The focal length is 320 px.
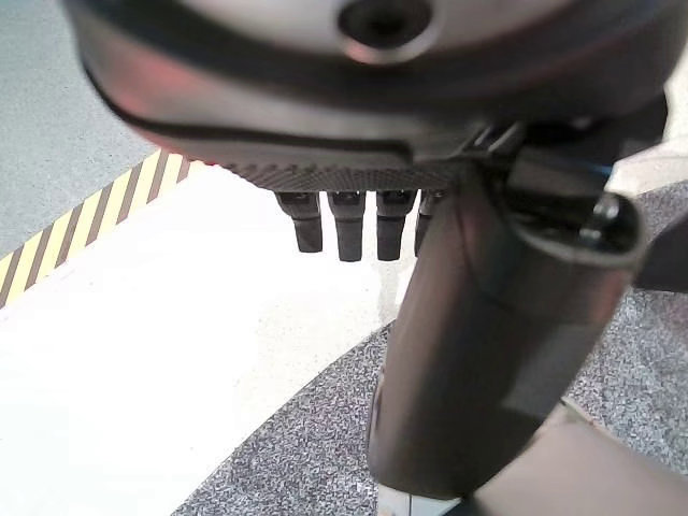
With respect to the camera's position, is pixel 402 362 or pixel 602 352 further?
pixel 602 352

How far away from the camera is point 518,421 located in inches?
3.01

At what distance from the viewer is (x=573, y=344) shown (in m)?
0.066

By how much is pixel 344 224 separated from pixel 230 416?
43.2 cm

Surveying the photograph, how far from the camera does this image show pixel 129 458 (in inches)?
19.27

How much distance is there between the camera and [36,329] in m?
0.542

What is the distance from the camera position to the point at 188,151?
0.217 feet

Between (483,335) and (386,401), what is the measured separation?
4.6 cm

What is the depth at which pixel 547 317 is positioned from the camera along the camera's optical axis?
0.199 ft

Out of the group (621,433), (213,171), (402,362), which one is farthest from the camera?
(213,171)

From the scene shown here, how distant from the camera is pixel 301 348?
510mm

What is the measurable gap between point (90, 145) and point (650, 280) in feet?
3.211

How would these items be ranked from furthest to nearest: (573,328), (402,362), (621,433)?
(621,433), (402,362), (573,328)

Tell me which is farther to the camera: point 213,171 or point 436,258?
point 213,171

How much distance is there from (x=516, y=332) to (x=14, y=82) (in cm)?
106.0

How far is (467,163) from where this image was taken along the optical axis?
0.065 meters

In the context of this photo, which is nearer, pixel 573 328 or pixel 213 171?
pixel 573 328

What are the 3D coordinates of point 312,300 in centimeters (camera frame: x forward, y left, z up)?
(52.6, 7.8, -4.8)

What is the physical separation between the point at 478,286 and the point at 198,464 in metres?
0.571

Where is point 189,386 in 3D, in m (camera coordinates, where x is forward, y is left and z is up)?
(0.509, 0.267, -0.181)

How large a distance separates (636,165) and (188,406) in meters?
0.822

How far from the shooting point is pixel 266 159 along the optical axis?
2.79 inches

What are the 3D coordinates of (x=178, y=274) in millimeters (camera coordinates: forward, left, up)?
(553, 309, -7)
